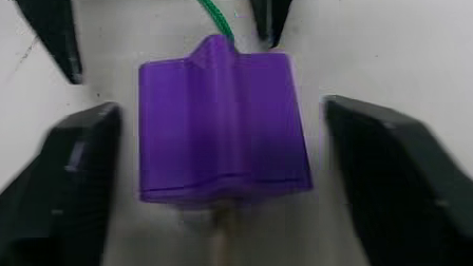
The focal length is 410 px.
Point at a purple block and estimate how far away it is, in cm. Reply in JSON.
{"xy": [220, 122], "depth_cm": 8.1}
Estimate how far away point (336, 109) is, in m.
0.10
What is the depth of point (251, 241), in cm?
9.2
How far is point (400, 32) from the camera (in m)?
0.11
